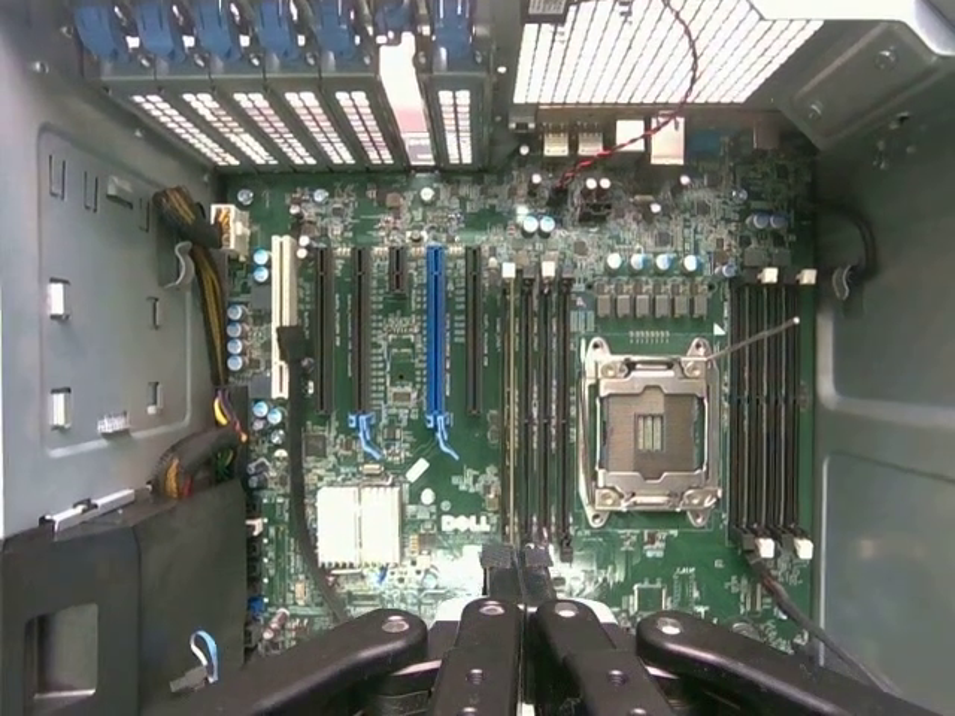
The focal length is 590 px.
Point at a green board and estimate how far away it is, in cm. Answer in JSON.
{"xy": [648, 563], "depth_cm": 32.7}
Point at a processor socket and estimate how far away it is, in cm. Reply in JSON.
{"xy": [648, 416], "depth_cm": 32.3}
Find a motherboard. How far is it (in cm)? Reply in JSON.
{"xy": [555, 364], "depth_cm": 32.5}
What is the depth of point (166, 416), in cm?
27.9
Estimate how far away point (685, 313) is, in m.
0.324
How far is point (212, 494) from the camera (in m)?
0.270
